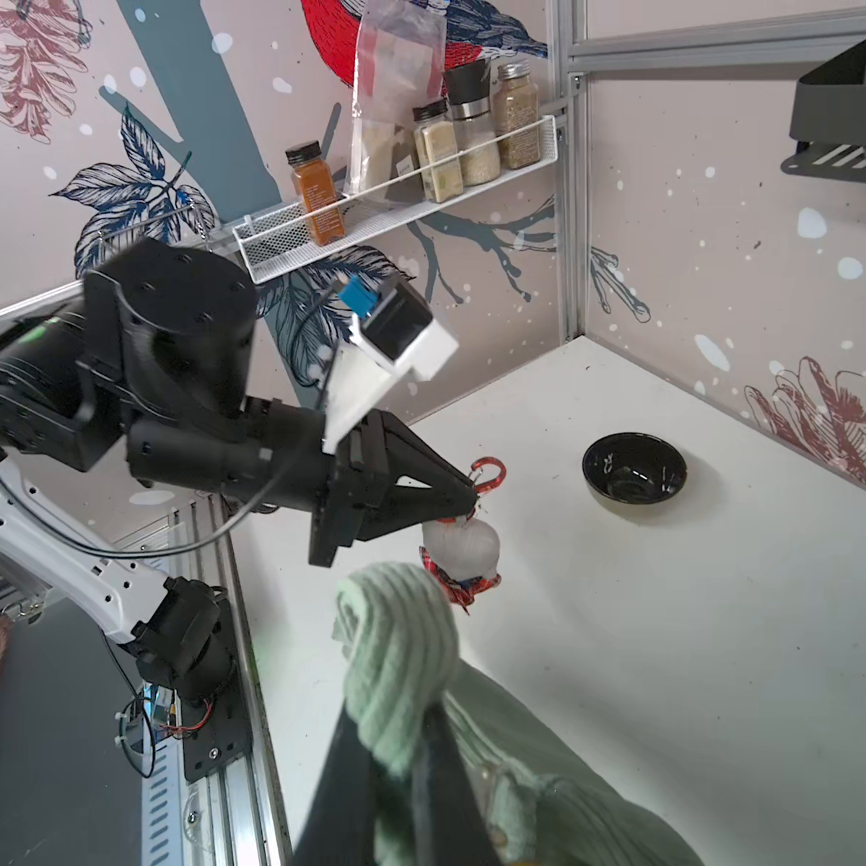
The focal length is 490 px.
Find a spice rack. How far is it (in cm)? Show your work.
Location: (270, 236)
Endpoints: (242, 254), (556, 129)
Span in pixels = sqrt((556 - 242)^2 + (254 - 129)^2) = 338 px
Real span: about 45.0 cm
Depth = focal length * real span / span in pixels = 490 * 45.0 / 338 = 65.2 cm
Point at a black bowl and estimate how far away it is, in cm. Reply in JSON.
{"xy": [631, 464], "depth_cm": 62.4}
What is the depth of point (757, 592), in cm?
50.6
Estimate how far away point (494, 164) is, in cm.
65.7
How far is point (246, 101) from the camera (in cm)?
60.5
